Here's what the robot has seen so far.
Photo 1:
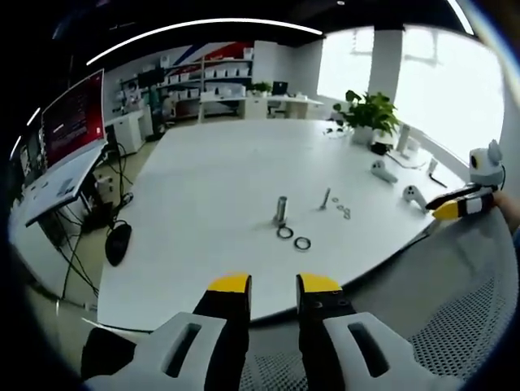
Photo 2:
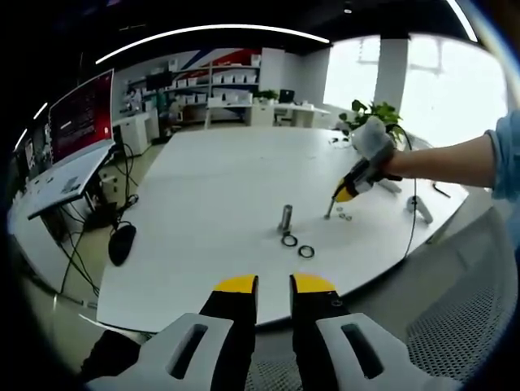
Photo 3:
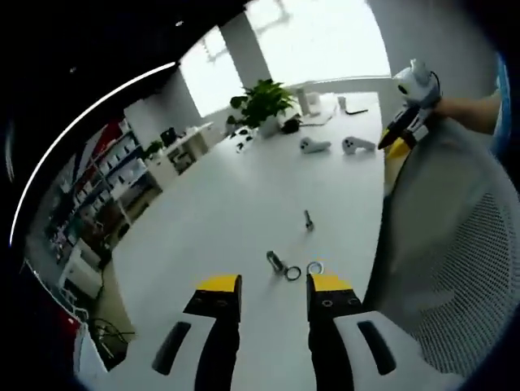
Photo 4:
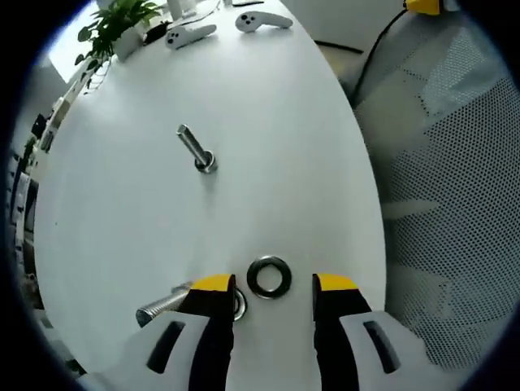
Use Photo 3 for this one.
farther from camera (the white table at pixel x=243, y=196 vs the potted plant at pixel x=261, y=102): the potted plant
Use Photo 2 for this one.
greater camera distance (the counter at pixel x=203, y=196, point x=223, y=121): point x=223, y=121
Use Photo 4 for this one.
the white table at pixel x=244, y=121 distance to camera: 17.3 cm
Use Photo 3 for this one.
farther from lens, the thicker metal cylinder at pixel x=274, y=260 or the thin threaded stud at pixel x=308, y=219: the thin threaded stud
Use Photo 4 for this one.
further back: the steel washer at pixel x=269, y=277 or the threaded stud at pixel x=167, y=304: the steel washer
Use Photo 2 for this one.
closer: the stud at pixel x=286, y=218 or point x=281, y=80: the stud at pixel x=286, y=218
